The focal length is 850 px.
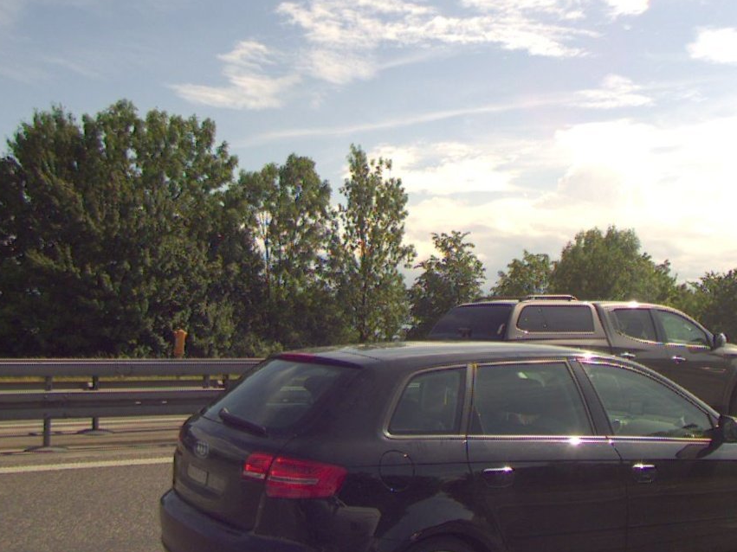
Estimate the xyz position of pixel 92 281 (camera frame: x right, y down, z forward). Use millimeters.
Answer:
(-11099, 231, 34019)

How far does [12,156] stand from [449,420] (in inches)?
1561

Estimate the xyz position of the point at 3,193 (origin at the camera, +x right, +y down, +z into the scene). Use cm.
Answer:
(-1627, -354, 3802)

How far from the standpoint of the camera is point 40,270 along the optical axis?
32.8 m

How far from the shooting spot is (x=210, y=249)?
4005 cm

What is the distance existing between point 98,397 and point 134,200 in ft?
90.4

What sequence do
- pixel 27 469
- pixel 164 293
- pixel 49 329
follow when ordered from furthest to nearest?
pixel 164 293 → pixel 49 329 → pixel 27 469

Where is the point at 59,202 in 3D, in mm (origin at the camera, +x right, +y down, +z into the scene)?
(-12697, -2873, 34982)

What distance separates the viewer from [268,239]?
154 feet

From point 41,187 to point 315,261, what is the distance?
1250 centimetres

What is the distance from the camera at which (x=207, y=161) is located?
126ft

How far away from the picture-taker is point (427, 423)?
4763 mm

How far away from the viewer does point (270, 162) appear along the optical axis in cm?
4318

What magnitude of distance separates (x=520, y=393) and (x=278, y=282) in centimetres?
3471

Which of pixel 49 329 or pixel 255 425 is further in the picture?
pixel 49 329

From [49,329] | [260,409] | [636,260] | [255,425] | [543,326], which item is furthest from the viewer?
[636,260]

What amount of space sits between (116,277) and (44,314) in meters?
3.41

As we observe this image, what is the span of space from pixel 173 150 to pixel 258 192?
7232 millimetres

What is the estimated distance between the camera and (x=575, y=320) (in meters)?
10.4

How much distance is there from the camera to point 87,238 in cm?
3328

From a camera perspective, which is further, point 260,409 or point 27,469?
point 27,469

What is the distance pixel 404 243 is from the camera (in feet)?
142

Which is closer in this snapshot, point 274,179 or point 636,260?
point 274,179
